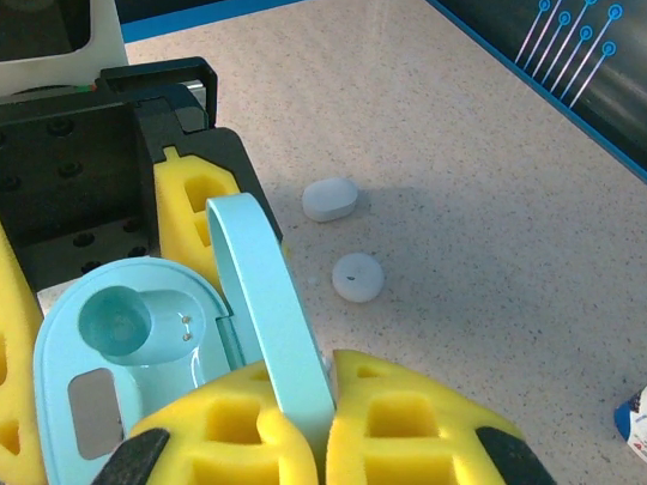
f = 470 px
Work out how far the gripper fingertips are from the lid at <271, 311>. (in meters) Round it.
0.03m.
